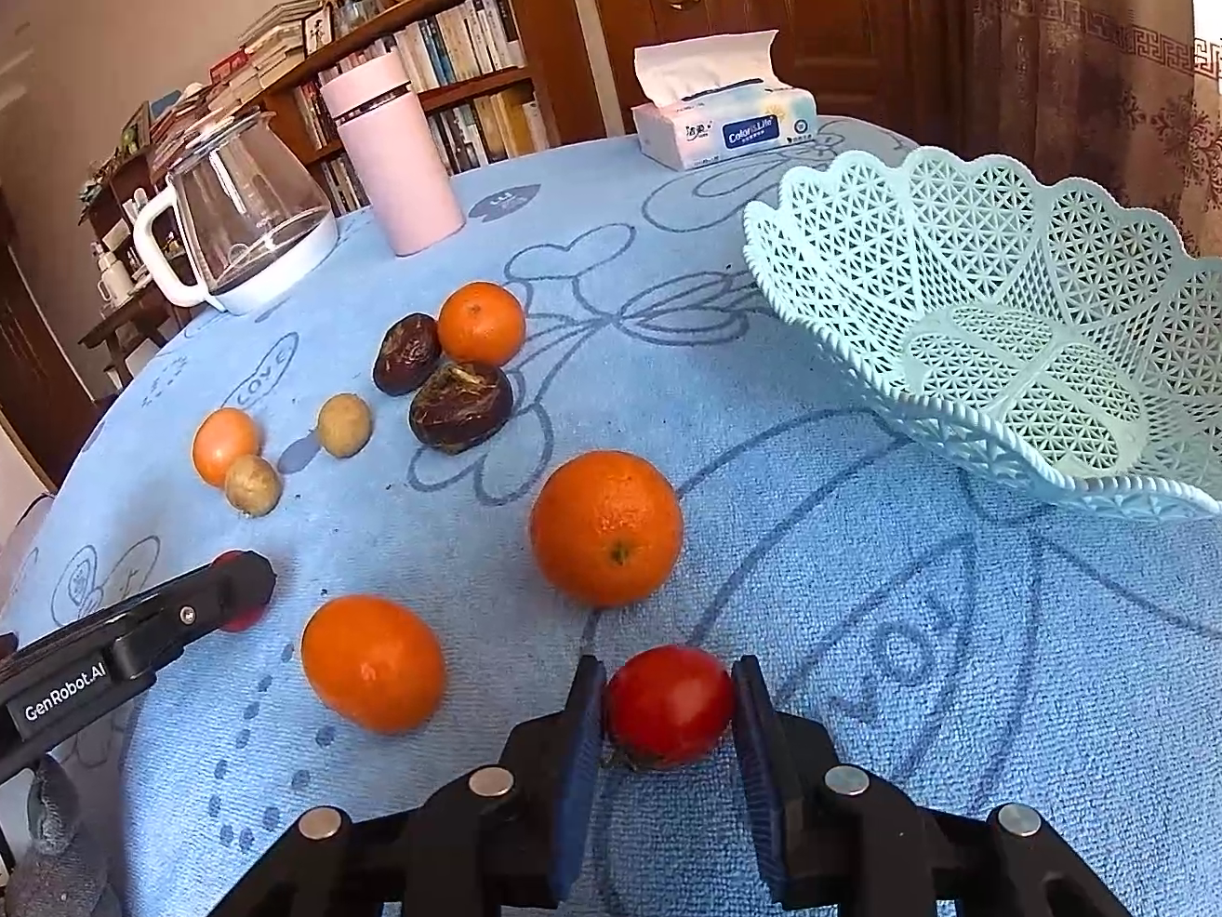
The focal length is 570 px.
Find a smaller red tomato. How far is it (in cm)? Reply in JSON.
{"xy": [671, 696], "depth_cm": 11.3}
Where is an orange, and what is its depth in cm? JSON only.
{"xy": [604, 520], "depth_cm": 13.2}
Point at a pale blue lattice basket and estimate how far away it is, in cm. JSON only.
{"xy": [1039, 331], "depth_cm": 19.0}
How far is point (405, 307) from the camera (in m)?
0.303
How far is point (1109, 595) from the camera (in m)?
0.122
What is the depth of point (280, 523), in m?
0.204
